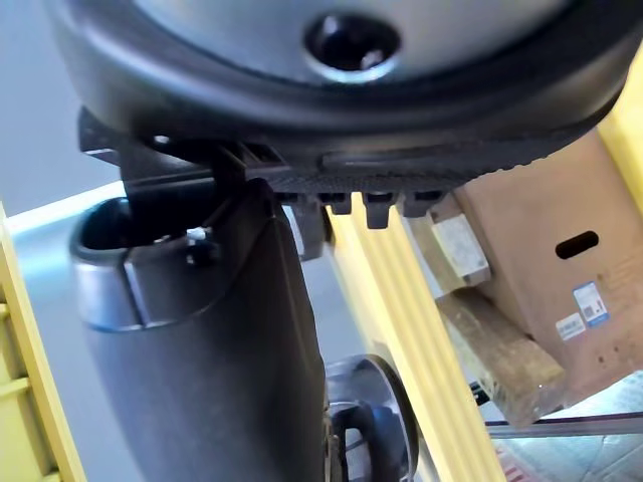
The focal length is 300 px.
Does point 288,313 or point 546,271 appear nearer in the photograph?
point 288,313

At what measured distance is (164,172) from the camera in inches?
2.33

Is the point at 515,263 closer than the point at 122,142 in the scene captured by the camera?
No

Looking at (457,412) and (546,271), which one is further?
(546,271)

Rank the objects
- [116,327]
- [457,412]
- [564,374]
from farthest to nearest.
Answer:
1. [564,374]
2. [457,412]
3. [116,327]

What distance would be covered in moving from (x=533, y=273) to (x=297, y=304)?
20.36 inches

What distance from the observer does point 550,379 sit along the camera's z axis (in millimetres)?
420

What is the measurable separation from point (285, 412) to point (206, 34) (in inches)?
2.70

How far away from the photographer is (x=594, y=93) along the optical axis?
0.168 ft

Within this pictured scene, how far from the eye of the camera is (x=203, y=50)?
4.5 cm

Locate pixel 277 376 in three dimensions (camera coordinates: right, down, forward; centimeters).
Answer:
(-1.0, 2.6, 6.1)

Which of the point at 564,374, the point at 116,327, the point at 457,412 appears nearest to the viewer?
the point at 116,327

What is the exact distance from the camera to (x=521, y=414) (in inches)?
16.15

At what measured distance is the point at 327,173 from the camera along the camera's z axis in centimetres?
6.7

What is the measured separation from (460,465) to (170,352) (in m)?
0.329

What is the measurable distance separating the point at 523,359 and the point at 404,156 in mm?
498

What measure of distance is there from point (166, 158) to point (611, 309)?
661 millimetres

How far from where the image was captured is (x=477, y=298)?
50.3 centimetres

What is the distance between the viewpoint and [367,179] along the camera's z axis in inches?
2.89

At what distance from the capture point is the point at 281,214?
73mm

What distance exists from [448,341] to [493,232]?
260 mm

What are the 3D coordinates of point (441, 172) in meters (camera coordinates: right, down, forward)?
(0.025, -0.016, 0.067)

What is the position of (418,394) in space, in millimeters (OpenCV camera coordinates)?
(81, 131, 273)
